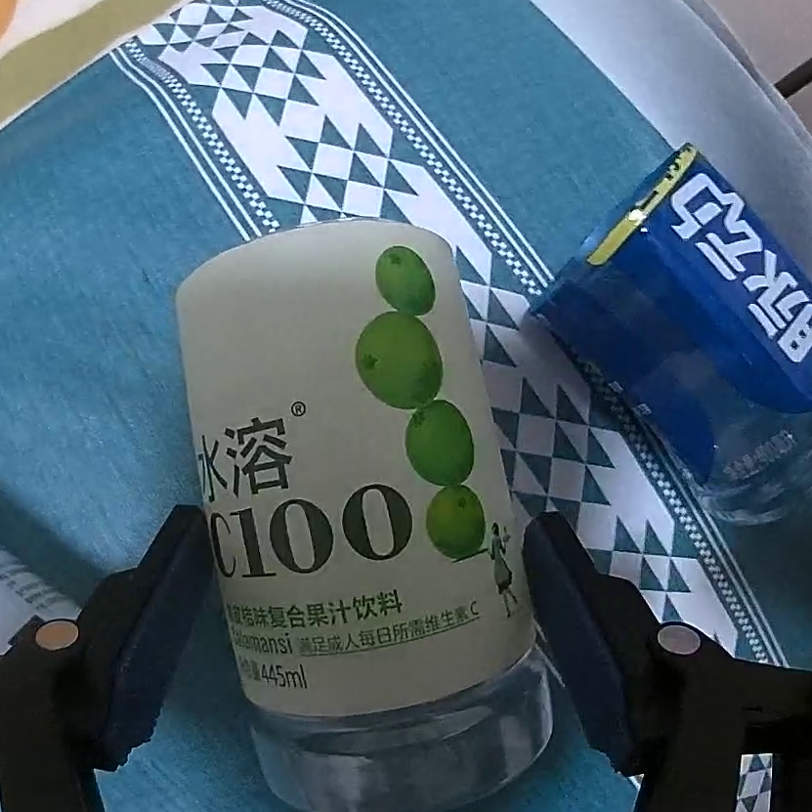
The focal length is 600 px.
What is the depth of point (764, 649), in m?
0.16
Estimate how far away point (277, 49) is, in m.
0.18
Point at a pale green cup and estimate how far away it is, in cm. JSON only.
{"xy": [347, 491], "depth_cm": 9.4}
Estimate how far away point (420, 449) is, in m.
0.10
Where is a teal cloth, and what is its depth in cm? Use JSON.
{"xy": [64, 276], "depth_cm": 15.6}
